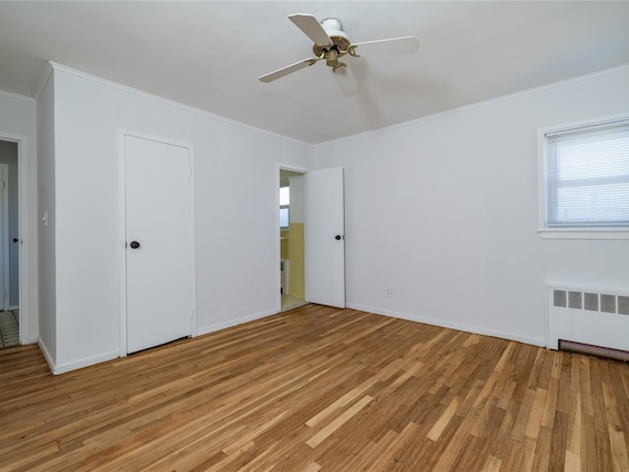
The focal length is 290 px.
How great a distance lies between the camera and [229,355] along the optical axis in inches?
108

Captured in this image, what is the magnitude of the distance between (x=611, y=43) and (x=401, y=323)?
311 centimetres

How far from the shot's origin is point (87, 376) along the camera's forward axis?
2.34 m

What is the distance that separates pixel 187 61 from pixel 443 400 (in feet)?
10.4

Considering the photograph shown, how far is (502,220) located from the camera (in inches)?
122

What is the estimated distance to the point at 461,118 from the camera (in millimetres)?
3340

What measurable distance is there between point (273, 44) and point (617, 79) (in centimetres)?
296

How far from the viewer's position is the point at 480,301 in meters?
3.24

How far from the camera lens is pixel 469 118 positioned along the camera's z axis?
3.29 metres

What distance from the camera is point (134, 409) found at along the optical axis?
1.91 metres

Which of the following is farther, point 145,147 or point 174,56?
point 145,147

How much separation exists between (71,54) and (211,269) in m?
2.23

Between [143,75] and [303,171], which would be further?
[303,171]

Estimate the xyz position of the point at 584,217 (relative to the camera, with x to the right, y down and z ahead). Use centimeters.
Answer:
(250, -17, 274)

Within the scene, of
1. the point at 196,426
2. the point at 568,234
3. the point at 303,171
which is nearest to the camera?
the point at 196,426

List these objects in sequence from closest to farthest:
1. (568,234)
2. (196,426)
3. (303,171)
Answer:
(196,426), (568,234), (303,171)

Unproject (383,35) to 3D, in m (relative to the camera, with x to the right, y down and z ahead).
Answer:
(0.48, -1.40, 2.06)

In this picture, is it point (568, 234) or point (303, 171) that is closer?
point (568, 234)

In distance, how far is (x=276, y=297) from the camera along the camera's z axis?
161 inches

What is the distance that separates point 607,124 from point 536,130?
19.6 inches

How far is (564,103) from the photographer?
2.78 meters

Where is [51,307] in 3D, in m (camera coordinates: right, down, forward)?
(-2.30, 0.63, 2.54)

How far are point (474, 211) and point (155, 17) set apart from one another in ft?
10.9
